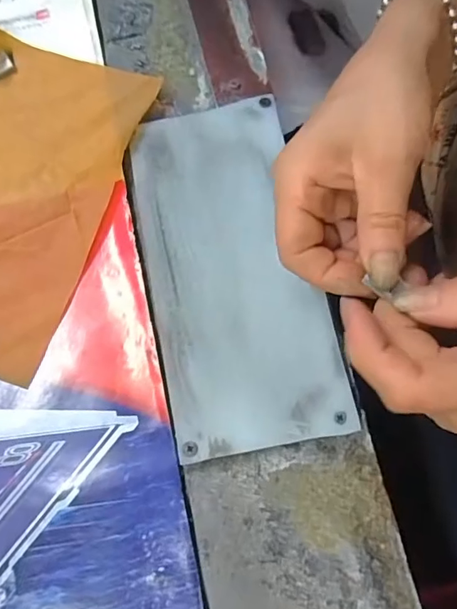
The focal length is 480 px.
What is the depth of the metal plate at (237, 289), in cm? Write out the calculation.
Edge pixels: (206, 109), (272, 448)
True span ≈ 19.3 cm
Span in the image = √((272 − 206)² + (448 − 109)²) = 345 px
Distance = focal length × true span / span in the image = 480 × 19.3 / 345 = 26.9 cm
